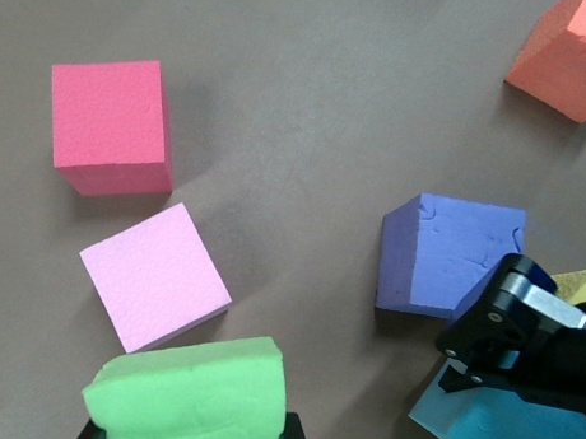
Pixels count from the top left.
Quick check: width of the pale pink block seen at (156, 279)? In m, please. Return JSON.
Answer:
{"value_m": 0.059}
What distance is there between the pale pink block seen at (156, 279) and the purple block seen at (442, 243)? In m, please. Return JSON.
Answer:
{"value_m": 0.154}
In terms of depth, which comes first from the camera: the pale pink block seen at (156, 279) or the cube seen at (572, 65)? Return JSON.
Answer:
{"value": "pale pink block"}
